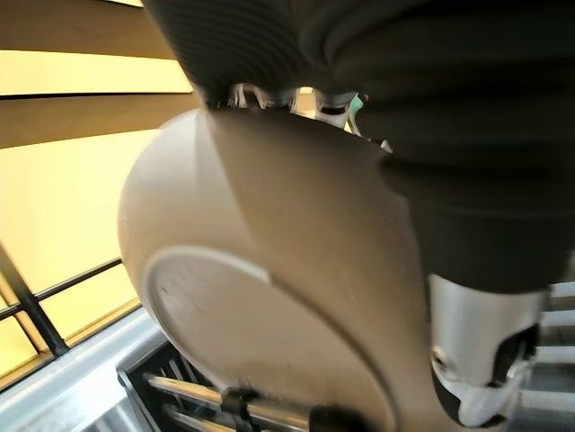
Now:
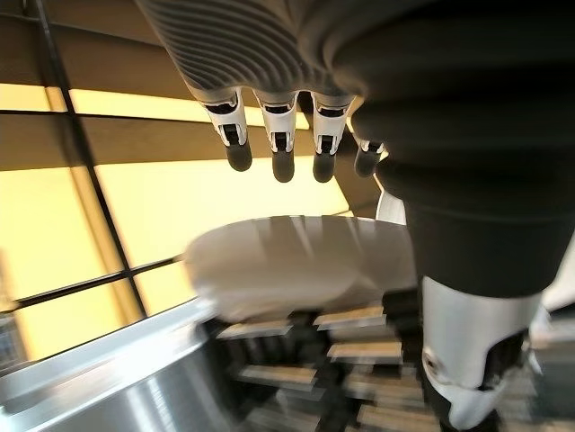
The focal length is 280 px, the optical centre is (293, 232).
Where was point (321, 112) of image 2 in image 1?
on the gripper
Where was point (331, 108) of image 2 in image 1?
on the gripper
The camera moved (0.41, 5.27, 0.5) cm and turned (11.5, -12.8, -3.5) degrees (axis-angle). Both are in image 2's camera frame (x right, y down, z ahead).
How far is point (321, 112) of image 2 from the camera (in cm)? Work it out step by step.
In image 1: it moves with the camera, so can't triangulate
Depth ≈ 13.1 cm
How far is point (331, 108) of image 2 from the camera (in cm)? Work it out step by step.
In image 1: it moves with the camera, so can't triangulate
Depth ≈ 12.5 cm
